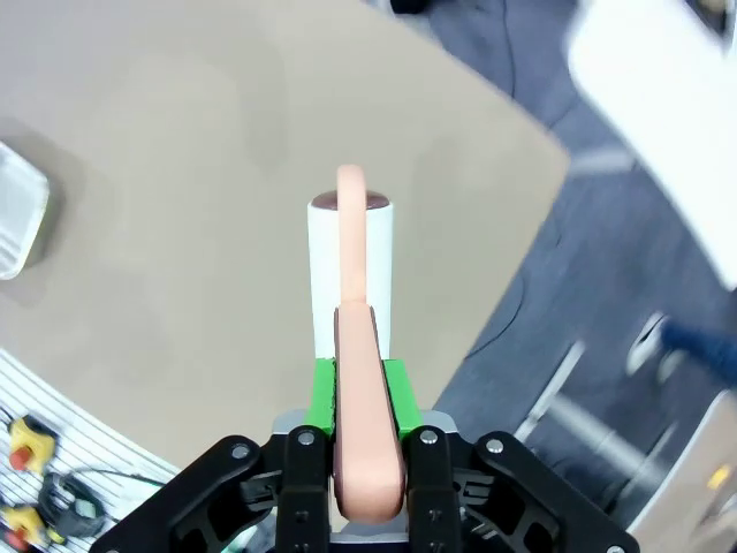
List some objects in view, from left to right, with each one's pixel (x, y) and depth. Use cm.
white plastic container: [24, 190], 36.5 cm
white table: [184, 146], 40.9 cm
white shoe: [647, 343], 169.3 cm
white shoe: [669, 363], 175.6 cm

